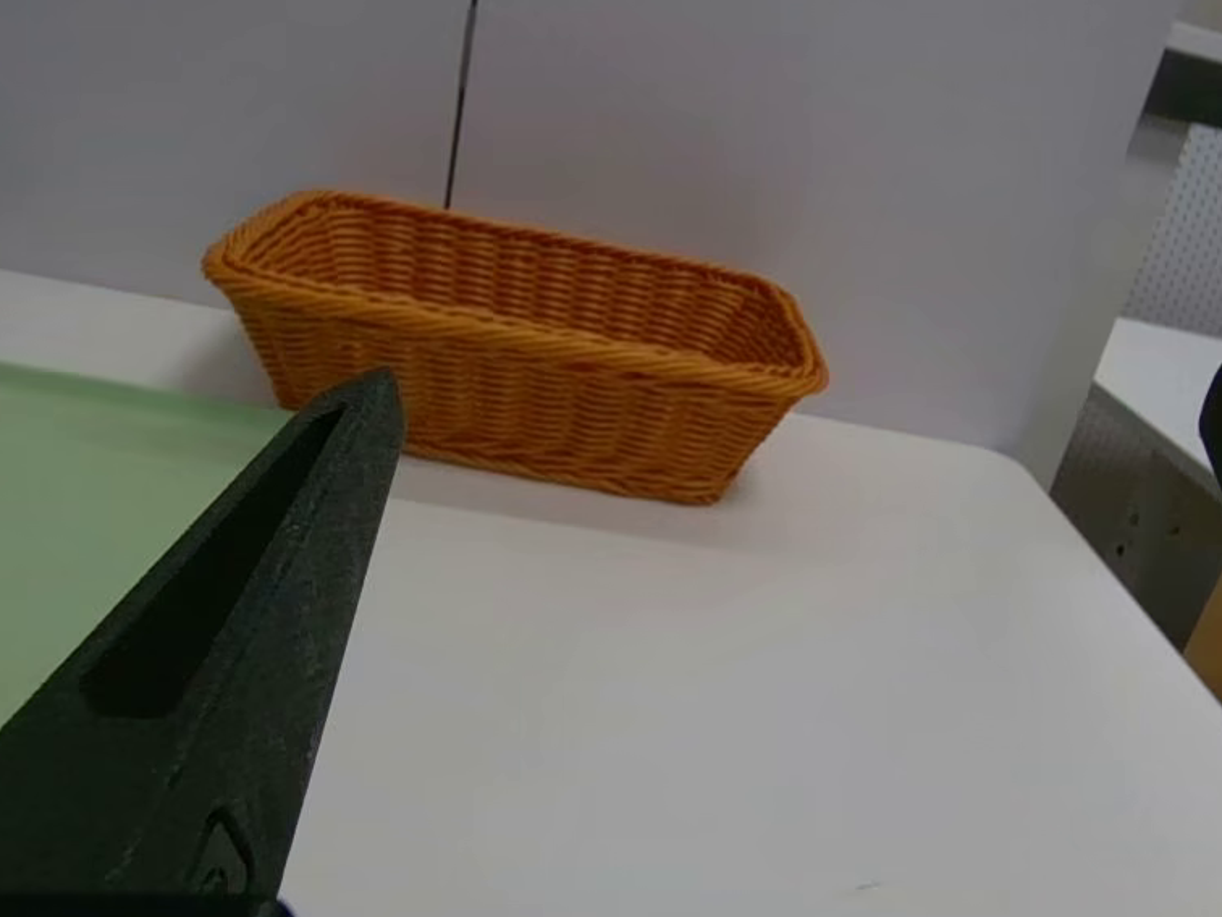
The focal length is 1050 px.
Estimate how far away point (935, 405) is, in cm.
71.2
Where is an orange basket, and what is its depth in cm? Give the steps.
Location: (603, 366)
Opposite edges: (225, 293), (790, 404)
Span in pixels = √((790 - 225)² + (404 - 293)²) = 576 px
Actual span ≈ 25.1 cm
Depth = focal length × actual span / span in pixels = 1050 × 25.1 / 576 = 45.8 cm
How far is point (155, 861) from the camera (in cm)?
6.5
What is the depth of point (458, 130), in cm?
61.3
